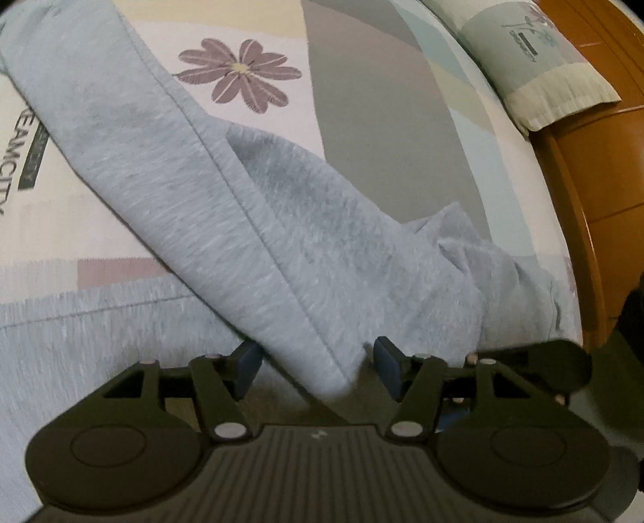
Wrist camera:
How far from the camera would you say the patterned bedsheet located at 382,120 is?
Around 26.0 centimetres
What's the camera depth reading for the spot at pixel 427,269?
Around 19.7 centimetres
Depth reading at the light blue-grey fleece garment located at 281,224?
Around 16.3 centimetres
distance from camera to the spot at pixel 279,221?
Around 16.5 centimetres
